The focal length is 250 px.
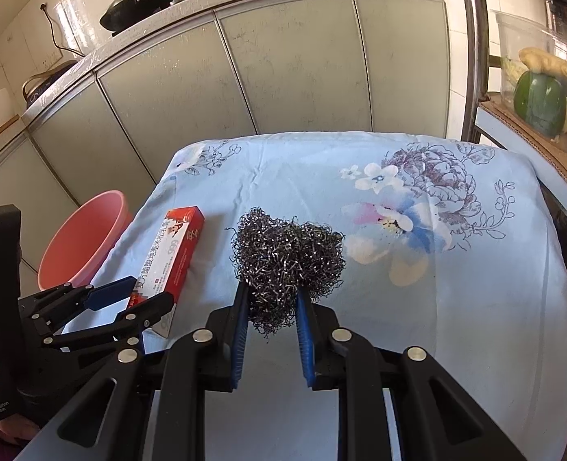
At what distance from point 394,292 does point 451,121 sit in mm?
1004

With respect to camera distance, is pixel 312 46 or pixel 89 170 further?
pixel 89 170

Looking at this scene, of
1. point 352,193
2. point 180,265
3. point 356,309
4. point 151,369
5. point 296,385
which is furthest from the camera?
point 352,193

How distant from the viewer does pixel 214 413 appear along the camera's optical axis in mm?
138

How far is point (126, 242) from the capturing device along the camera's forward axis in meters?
0.269

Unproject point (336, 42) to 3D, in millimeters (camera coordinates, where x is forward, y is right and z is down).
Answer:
(573, 163, -548)

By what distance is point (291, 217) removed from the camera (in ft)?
0.807

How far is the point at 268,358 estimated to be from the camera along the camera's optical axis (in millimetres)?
162

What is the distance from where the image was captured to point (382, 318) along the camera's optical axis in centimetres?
16.3

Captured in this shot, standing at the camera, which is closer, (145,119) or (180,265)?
(180,265)

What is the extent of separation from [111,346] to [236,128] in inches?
28.96

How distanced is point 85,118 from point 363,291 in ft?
2.921

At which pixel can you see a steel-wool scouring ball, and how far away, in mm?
(288, 258), 123 mm

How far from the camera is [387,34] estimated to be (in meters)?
0.555

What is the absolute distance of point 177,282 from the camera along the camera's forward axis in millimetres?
211

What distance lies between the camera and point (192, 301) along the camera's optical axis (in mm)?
206

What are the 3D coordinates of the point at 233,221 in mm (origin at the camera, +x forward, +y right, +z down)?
(261, -53, -9)

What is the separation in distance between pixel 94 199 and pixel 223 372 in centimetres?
48.3
